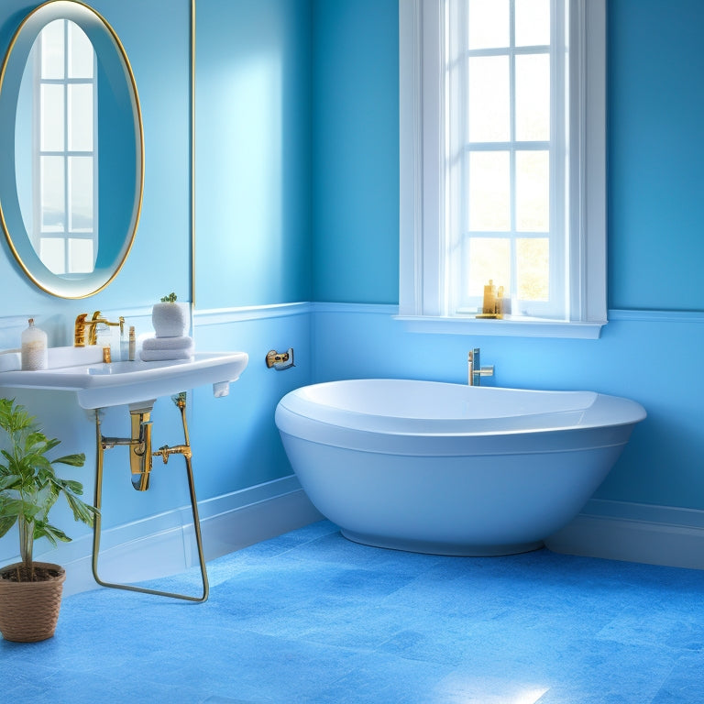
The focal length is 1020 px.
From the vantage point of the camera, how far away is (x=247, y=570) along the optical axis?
3748 millimetres

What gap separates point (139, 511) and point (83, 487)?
311 millimetres

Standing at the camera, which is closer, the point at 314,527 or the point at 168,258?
the point at 168,258

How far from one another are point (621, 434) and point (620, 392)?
15.8 inches

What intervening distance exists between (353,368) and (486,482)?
1.22 meters

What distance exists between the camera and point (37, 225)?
3.16 m

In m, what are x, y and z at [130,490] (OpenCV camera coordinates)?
(-0.78, 0.49, 3.59)

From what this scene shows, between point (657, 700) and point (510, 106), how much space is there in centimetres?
254

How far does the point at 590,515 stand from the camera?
4.10 m

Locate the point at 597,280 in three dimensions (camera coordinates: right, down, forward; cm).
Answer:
(96, -28, 401)

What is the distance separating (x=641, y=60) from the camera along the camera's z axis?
3.89 m

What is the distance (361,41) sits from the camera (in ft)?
14.8

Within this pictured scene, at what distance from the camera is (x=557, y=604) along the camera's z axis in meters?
3.36

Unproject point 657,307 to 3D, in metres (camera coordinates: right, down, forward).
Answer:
(1.18, -0.17, 3.93)

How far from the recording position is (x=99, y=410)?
10.8ft

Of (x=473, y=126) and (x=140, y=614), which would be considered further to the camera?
(x=473, y=126)

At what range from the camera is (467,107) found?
4.34m

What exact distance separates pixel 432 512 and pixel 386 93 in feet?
6.17

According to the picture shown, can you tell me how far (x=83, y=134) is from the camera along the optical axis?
3.34 m

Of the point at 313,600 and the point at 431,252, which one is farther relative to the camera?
the point at 431,252

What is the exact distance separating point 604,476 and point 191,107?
80.6 inches
